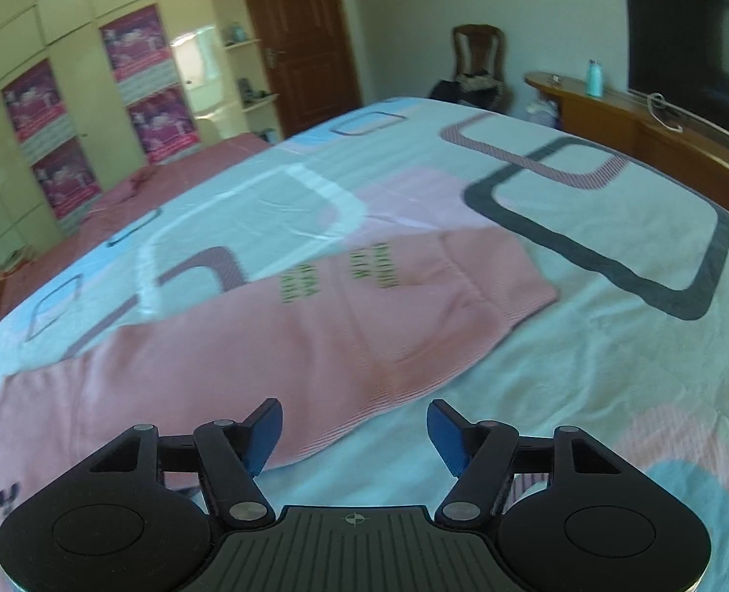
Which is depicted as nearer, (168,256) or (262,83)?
(168,256)

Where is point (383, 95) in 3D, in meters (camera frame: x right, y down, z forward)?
(0.180, -1.782, 2.877)

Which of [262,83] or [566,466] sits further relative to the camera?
[262,83]

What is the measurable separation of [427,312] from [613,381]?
5.05 inches

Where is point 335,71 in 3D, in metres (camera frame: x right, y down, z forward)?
(-0.245, -2.002, 2.778)

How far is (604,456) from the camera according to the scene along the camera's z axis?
66mm

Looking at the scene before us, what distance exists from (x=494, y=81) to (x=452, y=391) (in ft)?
6.702

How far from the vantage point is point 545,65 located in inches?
58.12

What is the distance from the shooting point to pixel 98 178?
5.893ft

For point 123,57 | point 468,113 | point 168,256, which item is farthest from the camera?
point 123,57

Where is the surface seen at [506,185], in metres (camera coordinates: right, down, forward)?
(0.144, -0.113, 0.337)

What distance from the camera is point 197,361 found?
24.6 cm

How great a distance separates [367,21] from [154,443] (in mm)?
3392

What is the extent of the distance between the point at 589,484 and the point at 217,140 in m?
2.599

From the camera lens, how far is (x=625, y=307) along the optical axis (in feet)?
0.661

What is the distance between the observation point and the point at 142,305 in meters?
0.320

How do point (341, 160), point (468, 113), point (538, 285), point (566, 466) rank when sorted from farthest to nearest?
point (468, 113), point (341, 160), point (538, 285), point (566, 466)

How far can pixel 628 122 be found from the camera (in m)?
0.995

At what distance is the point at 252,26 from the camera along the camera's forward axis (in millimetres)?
2166

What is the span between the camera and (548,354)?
7.65 inches

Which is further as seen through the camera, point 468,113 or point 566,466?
point 468,113

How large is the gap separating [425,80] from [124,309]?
269.6 centimetres

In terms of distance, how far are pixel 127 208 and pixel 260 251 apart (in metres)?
1.380
